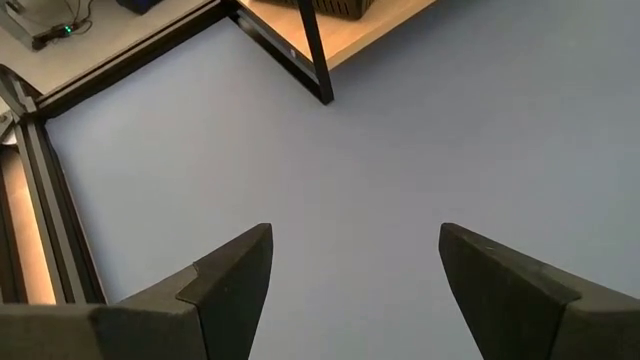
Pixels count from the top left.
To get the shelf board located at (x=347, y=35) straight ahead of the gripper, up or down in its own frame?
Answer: up
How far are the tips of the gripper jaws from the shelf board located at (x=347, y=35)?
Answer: 21.6 cm
